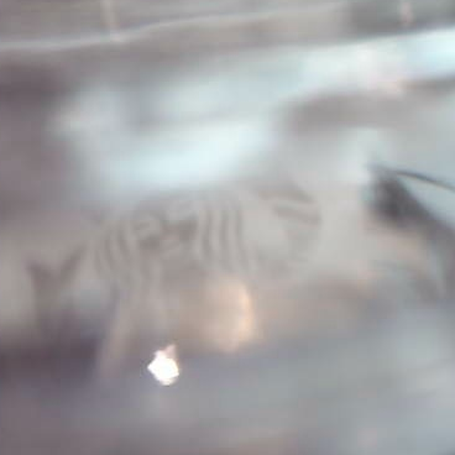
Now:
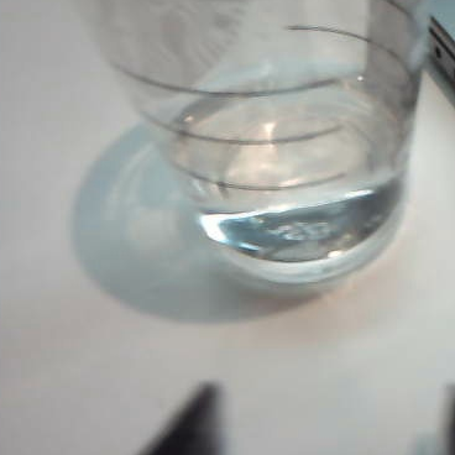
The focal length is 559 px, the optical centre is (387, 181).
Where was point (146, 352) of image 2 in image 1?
out of view
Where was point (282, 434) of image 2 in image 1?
out of view
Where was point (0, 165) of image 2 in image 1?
out of view
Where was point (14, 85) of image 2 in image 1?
out of view
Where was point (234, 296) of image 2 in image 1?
out of view
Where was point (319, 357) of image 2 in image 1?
out of view
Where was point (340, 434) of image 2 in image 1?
out of view
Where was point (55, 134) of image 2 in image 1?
out of view
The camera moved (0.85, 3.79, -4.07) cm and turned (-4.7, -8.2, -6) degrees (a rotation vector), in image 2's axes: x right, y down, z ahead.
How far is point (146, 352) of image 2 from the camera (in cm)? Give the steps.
Match in image 1: out of view, so can't triangulate
Estimated depth ≈ 14.5 cm
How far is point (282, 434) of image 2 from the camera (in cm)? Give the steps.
Match in image 1: out of view, so can't triangulate
Estimated depth ≈ 12.8 cm
